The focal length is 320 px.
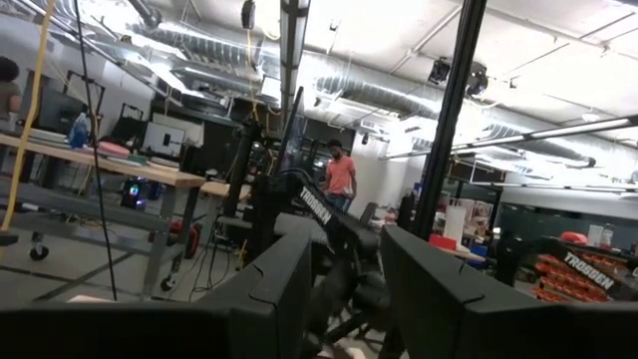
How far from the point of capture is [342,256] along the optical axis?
554mm

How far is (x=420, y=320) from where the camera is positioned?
0.251 ft

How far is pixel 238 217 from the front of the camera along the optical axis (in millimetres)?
1298

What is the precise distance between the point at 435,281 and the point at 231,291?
4.2 cm

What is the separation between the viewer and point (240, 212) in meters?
1.330

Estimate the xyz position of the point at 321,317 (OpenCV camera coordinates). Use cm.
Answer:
(0.0, 21.0, 50.2)

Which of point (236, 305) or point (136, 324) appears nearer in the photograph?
point (136, 324)

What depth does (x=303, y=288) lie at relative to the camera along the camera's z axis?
0.088m

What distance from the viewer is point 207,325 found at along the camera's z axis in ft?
0.112

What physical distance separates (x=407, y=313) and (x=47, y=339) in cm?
7.4

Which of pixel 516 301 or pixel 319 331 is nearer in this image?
pixel 516 301

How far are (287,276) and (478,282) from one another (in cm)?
3.9

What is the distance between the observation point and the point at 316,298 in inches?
20.25

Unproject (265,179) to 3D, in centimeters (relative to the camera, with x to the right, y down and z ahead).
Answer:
(-12.0, -0.6, 69.6)

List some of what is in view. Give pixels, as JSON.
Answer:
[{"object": "person", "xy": [341, 172]}]

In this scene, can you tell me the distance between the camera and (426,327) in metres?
0.074

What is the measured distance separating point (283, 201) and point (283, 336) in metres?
0.637

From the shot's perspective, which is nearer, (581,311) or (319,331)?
(581,311)
